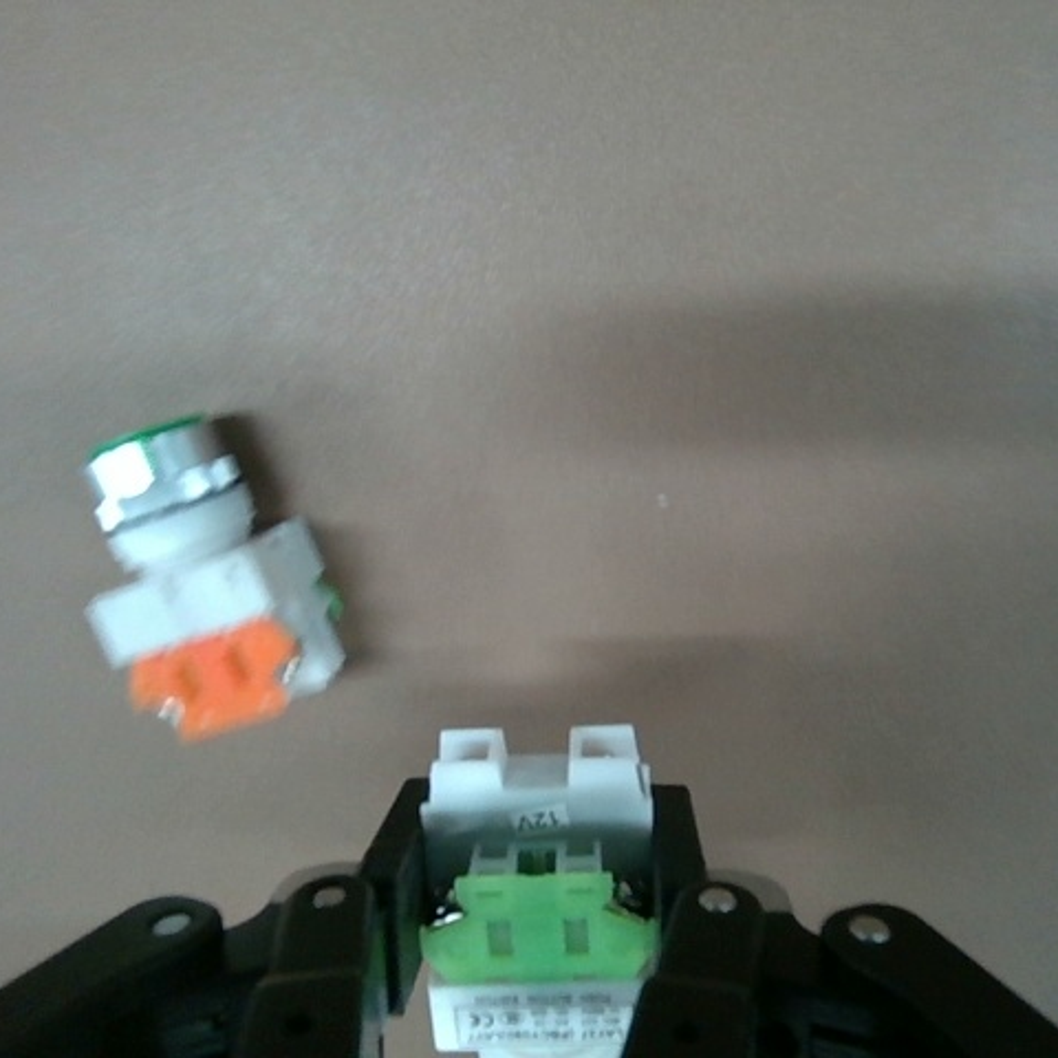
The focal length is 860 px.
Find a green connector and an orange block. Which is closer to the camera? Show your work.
Green connector: at (530, 926), depth: about 13.3 cm
Orange block: at (217, 684), depth: about 17.2 cm
Depths: 13.3 < 17.2
Closer to the camera: green connector
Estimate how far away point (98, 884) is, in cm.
21.9
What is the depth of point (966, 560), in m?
0.186
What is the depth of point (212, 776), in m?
0.210
